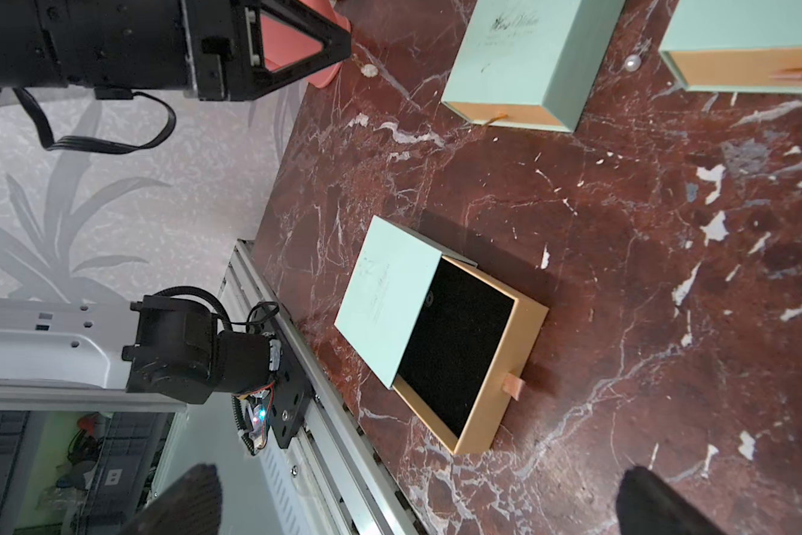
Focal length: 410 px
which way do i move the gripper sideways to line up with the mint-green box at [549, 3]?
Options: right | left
right
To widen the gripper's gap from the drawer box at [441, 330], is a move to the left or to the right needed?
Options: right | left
left
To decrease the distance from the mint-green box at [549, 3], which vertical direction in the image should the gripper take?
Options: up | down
up
